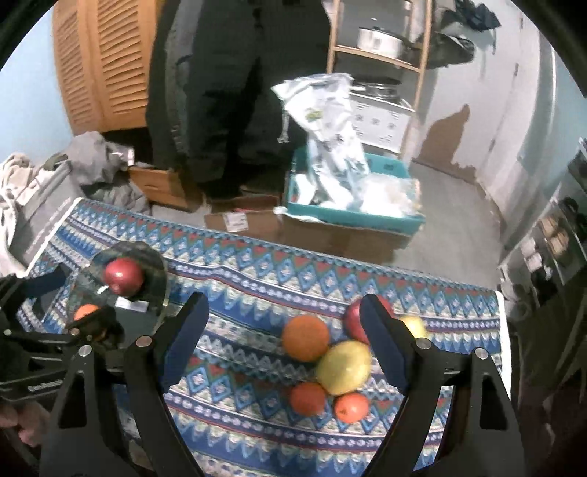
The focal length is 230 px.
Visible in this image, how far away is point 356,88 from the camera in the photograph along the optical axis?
0.625 m

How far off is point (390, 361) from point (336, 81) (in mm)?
601

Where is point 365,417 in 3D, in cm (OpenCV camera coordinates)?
(11.6, 25.6, 23.0)

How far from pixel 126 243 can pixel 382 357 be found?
431mm

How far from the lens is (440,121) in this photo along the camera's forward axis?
3.676ft

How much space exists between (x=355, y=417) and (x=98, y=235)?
619mm

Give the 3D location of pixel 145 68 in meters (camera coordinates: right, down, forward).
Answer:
(-0.446, -0.543, 0.468)

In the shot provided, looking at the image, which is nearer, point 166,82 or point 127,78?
point 166,82

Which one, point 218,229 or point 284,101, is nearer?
point 284,101

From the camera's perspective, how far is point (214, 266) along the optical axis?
36.3cm

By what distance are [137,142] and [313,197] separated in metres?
0.904

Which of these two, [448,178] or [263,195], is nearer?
[263,195]

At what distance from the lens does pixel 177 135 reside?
563 millimetres

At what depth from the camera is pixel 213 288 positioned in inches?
12.72

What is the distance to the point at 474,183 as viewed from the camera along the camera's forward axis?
1324 millimetres

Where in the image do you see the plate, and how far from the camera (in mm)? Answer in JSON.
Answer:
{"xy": [154, 279], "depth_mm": 361}

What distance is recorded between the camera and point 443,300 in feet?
1.072

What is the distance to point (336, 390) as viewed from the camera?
9.10 inches
